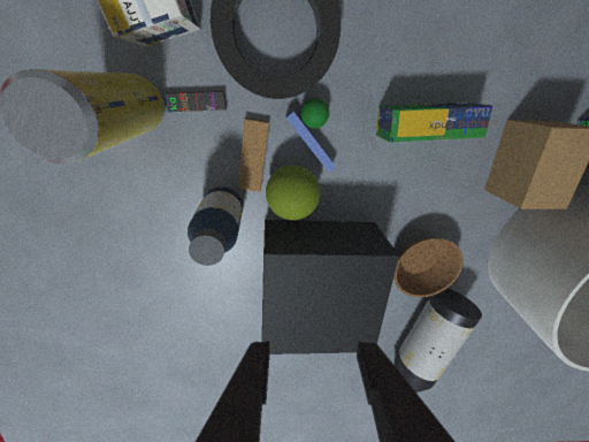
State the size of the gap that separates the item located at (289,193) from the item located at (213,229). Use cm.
Roughly 3.1 cm.

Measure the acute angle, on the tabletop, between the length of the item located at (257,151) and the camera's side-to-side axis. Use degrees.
Roughly 80°.

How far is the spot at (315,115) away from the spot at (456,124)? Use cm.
Roughly 13.5 cm.

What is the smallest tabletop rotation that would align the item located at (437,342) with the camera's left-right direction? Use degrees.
Roughly 74°.

